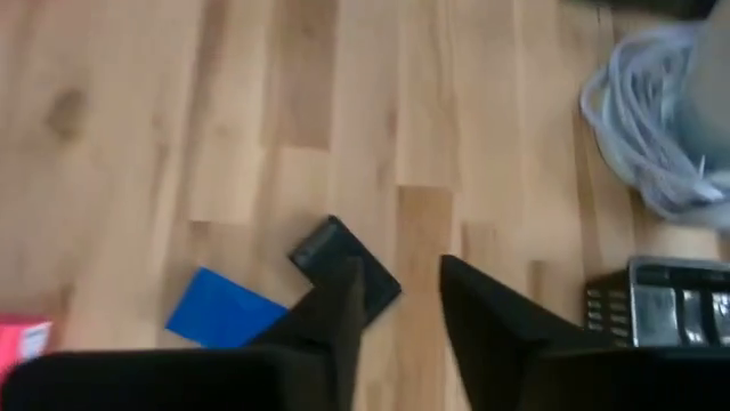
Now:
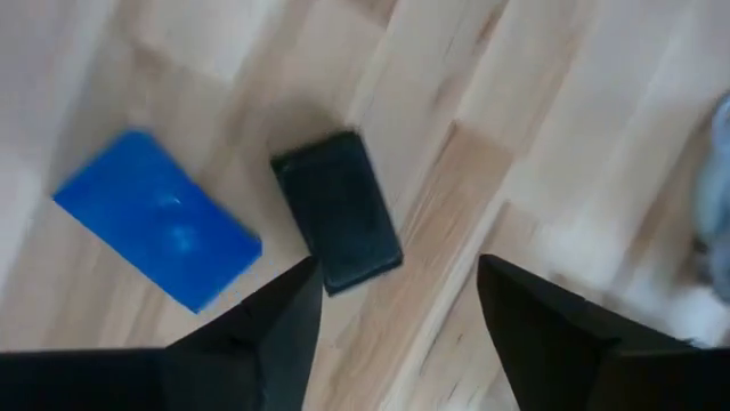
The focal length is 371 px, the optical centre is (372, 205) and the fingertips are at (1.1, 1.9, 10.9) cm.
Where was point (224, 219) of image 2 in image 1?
[270, 304]
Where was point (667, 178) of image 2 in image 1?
[577, 159]
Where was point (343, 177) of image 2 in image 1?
[336, 248]
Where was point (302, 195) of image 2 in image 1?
[315, 270]
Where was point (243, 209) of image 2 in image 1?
[281, 297]
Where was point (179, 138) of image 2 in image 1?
[228, 266]
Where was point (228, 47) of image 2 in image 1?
[241, 201]
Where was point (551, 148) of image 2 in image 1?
[476, 175]
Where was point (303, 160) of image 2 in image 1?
[307, 247]
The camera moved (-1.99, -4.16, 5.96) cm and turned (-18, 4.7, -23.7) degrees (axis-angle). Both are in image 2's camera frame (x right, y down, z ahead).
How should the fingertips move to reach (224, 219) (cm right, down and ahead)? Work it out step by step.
In image 1: (270, 304)
Lens distortion: small
Corrected for the turn = (270, 304) rotated by (18, -4.7, 23.7) degrees = (231, 133)
Parallax in y = 133 − 219 = -86 px
Pixels from centre = 133 − 205 = -72 px
Depth = (focal length × move down − pixels from centre × move ahead) / parallax = (371 × (-4.16) − (-72) × 5.96) / (-86) = (-1543.36 − (-429.12)) / (-86) = -1114.24 / (-86) = 13.0 cm
Right of the camera = (x − centre x) × depth / focal length = (224 − 372) × 13.0 / 371 = -5.2 cm
Down from the camera = (y − centre y) × depth / focal length = (219 − 205) × 13.0 / 371 = 0.5 cm
From the fingertips = (right, down, depth) − fingertips = (-5.2, 0.5, 13.0) − (1.1, 1.9, 10.9) = (-6.3, -1.4, 2.1) cm
If I closed now, would that point be between the fingertips? no
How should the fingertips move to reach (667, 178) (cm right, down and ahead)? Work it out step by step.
In image 1: (577, 159)
Lens distortion: small
Corrected for the turn = (577, 159) rotated by (18, -4.7, 23.7) degrees = (574, 125)
Parallax in x = 574 − 667 = -93 px
Pixels from centre = 574 − 372 = 202 px
Depth = (focal length × move right − pixels from centre × move ahead) / parallax = (371 × (-1.99) − 202 × 5.96) / (-93) = (-738.29 − 1203.92) / (-93) = -1942.21 / (-93) = 20.9 cm
Right of the camera ≈ 16.9 cm
Down from the camera ≈ -1.5 cm
From the fingertips = (right, down, depth) − fingertips = (16.9, -1.5, 20.9) − (1.1, 1.9, 10.9) = (15.8, -3.4, 10.0) cm
If I closed now, would that point be between the fingertips? no
